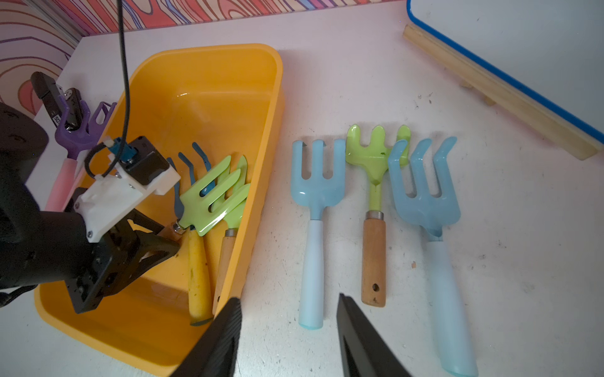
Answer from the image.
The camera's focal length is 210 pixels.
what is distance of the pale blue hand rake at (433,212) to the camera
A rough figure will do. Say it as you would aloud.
twenty-two centimetres
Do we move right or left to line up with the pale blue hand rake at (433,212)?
right
